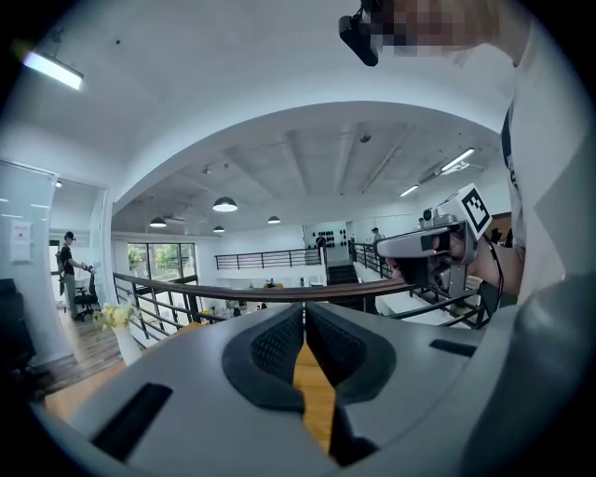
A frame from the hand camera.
[request] The point at (230, 155): more than 1 meter from the lens or not? Reply YES or NO.
[reply] YES
[request] how far the point at (294, 256) from the point at (230, 155)
[reply] Around 3.45 meters, point to point.
[request] Give the 3D distance separating the point at (281, 262) and the point at (316, 270).
[reply] Around 1.16 meters, point to point.
[request] How far back from the lens is the point at (259, 215)?
[reply] Somewhere near 4.63 meters.
[request] What's the z-distance of the point at (316, 270) from the camera?
[reply] The point at (316, 270) sits about 4.47 meters away.
[request] What's the distance from my viewpoint to the point at (273, 206)?
[reply] Looks like 4.64 meters.
[request] How far is the point at (259, 215) to the point at (273, 206)?
[reply] approx 0.57 meters
[request] What's the distance to the point at (298, 231) from the camera position?
[reply] 4.68 meters from the camera.
